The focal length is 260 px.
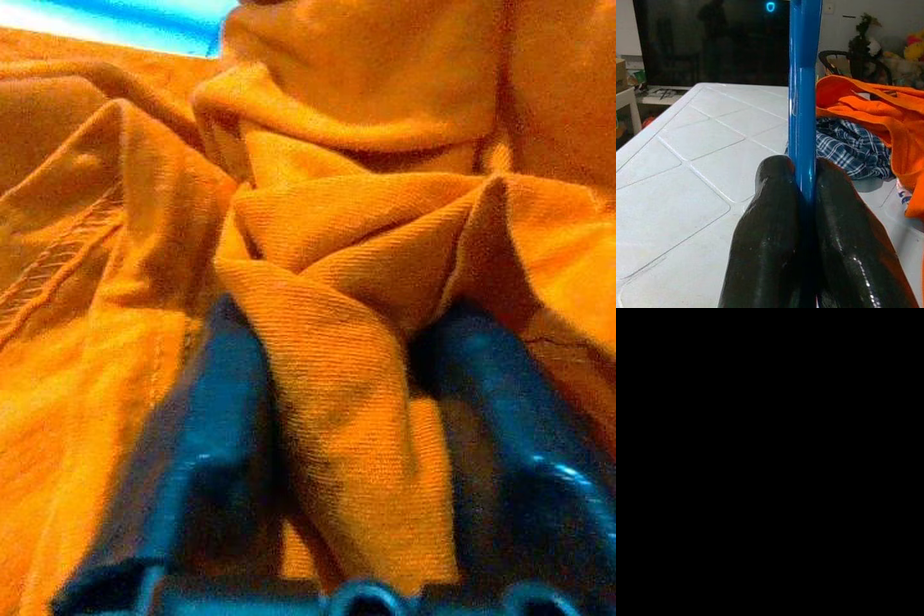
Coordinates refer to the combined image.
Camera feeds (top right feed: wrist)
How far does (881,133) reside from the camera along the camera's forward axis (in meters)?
0.314

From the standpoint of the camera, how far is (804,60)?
87 millimetres

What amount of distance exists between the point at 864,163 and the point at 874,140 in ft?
0.116

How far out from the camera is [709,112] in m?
0.528

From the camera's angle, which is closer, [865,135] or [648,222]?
[648,222]

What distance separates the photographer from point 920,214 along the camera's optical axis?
0.739 feet

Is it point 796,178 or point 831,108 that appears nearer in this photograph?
point 796,178

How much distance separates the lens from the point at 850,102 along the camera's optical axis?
35.4cm

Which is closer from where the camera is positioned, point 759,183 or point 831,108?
point 759,183

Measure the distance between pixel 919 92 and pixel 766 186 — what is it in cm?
35.0

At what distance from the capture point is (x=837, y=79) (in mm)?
356

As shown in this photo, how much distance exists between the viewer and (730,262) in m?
0.060

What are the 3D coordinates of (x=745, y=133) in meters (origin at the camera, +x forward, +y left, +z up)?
(0.435, 0.040, 0.034)

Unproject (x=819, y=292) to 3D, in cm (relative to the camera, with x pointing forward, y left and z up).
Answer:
(6.8, -1.3, -3.7)

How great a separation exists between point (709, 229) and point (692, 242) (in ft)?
0.061

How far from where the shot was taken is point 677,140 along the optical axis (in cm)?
39.8

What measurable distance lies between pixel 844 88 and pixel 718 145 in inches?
7.86
